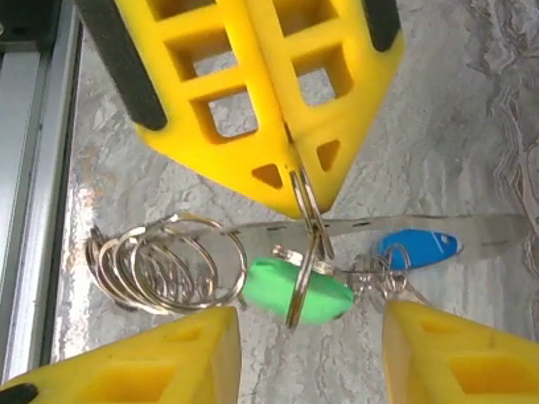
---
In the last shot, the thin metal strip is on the right.
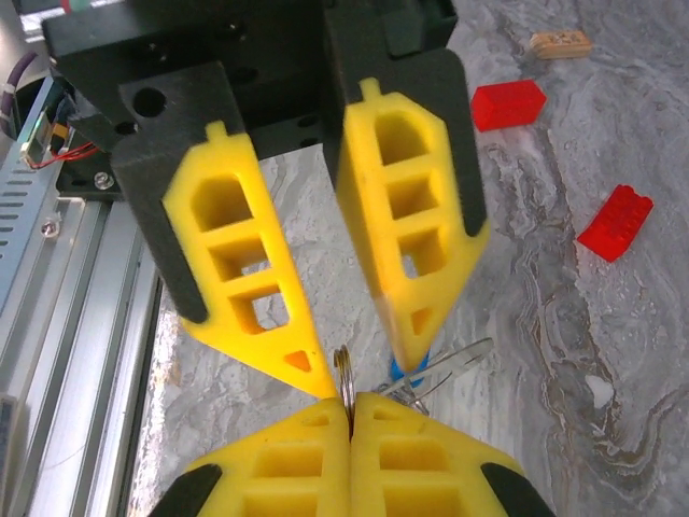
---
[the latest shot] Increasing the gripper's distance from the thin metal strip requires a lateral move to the right.
